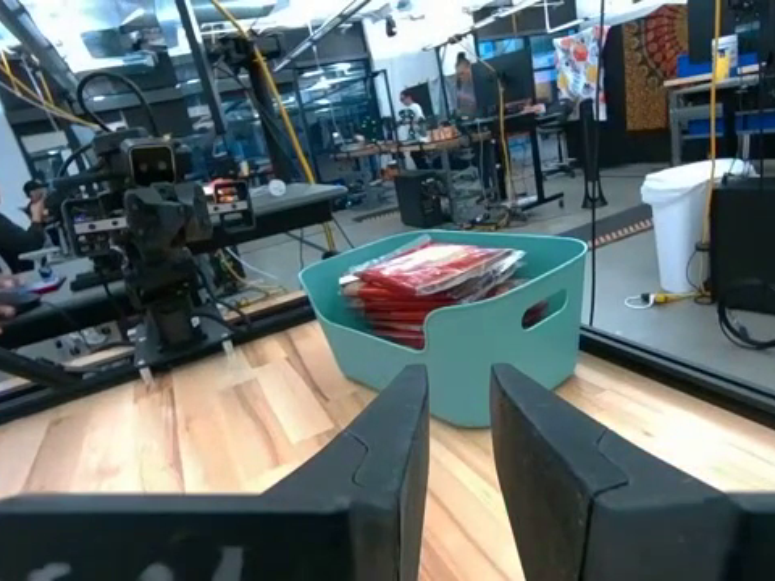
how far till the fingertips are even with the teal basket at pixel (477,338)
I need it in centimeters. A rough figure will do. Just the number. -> 26
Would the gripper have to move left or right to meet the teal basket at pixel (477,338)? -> right
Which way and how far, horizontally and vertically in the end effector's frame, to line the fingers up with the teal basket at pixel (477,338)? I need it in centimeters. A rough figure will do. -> right: 3, then down: 11
